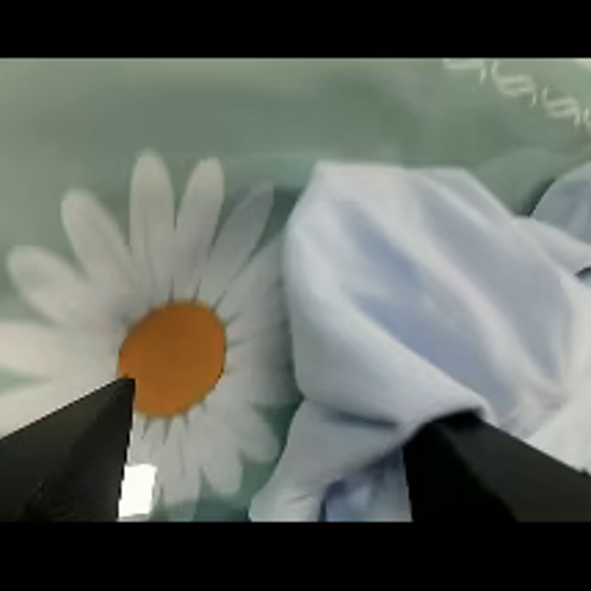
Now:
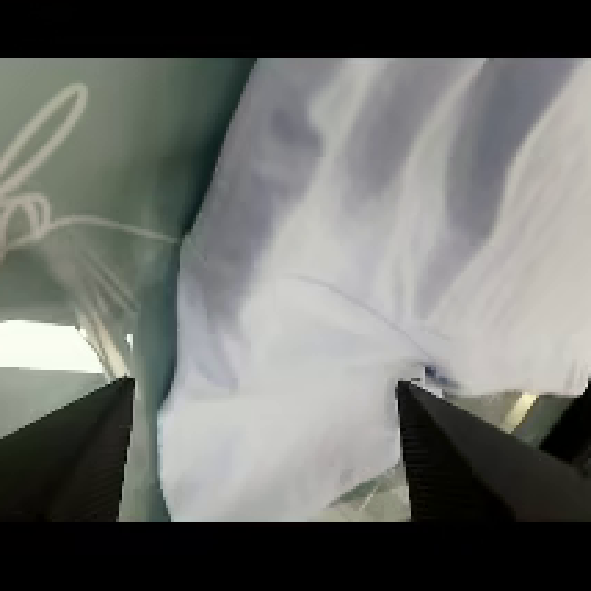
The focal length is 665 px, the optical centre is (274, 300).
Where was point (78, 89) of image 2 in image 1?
out of view
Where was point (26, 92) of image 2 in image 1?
out of view
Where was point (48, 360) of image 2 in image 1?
out of view
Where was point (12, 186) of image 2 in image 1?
out of view
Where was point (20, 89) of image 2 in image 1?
out of view
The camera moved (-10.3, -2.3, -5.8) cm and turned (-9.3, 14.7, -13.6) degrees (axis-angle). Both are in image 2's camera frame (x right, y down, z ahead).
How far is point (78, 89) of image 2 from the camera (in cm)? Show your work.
Match in image 1: out of view, so can't triangulate
Depth ≈ 13.6 cm
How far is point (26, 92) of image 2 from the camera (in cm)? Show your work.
Match in image 1: out of view, so can't triangulate
Depth ≈ 13.0 cm
